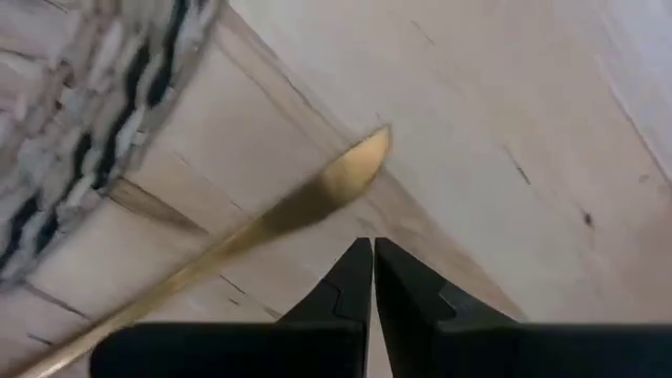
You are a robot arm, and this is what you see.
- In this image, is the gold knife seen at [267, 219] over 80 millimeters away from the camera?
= yes
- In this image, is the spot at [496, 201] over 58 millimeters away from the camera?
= yes
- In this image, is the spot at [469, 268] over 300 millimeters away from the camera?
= no
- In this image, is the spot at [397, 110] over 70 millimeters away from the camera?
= yes
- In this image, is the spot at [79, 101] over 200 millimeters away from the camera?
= no
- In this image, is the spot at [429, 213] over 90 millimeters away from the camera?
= yes
